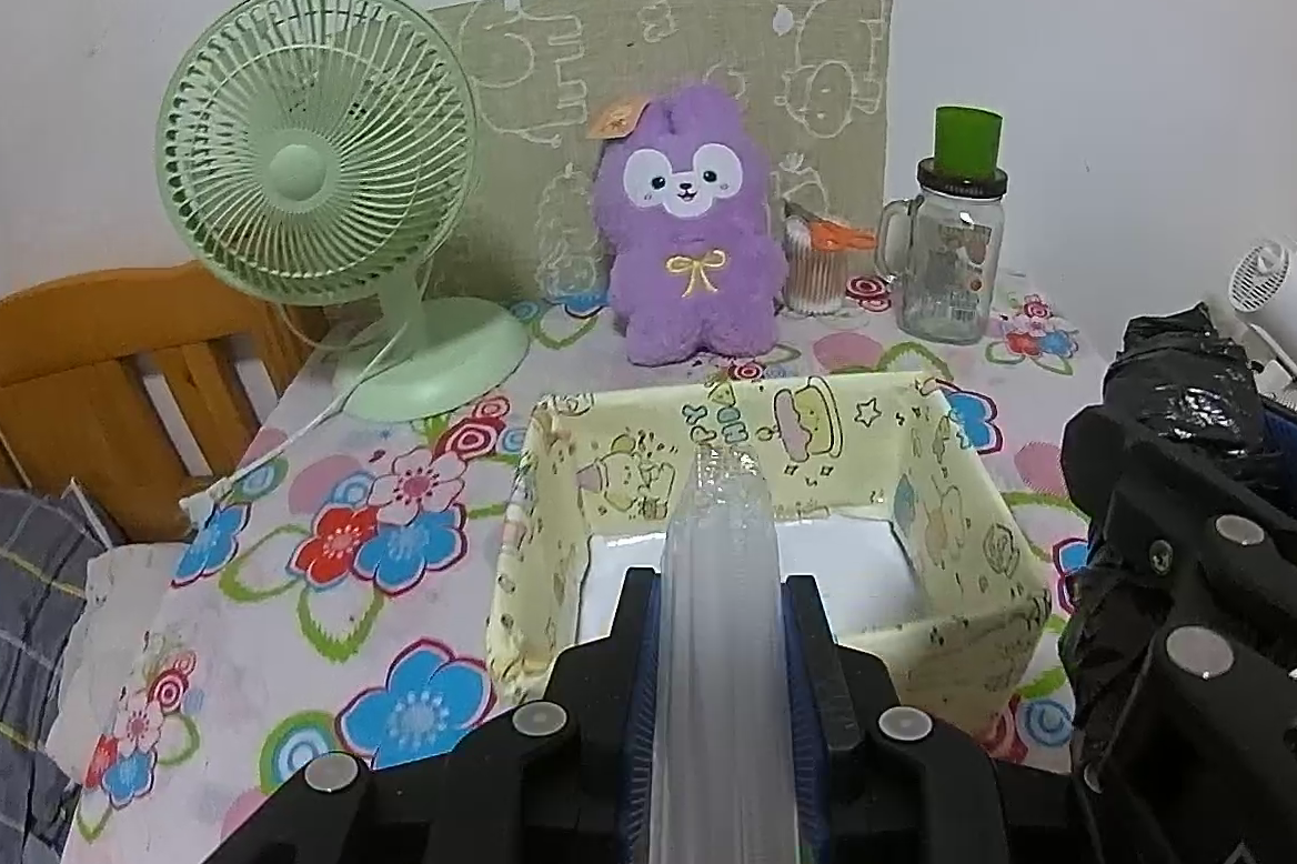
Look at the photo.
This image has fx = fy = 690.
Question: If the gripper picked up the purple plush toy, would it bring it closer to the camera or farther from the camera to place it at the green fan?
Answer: closer

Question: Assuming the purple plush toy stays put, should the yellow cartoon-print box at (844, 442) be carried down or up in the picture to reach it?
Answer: up

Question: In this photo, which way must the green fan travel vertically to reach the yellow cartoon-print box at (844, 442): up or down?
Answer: down

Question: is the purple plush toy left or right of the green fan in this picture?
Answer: right

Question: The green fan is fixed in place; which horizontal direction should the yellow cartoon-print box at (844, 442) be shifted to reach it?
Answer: left

